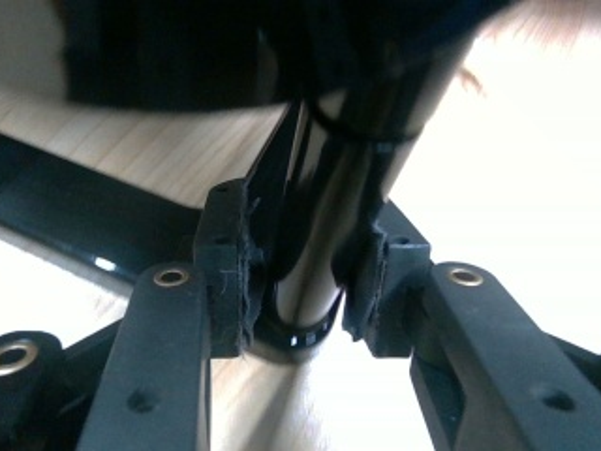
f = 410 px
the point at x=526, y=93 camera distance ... 0.20 metres
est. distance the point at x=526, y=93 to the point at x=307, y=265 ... 0.17 metres
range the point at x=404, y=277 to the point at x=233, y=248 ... 0.03 metres
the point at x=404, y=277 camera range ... 0.08 metres
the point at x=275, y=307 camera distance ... 0.10 metres
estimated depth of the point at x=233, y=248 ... 0.08 metres
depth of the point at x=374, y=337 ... 0.09 metres
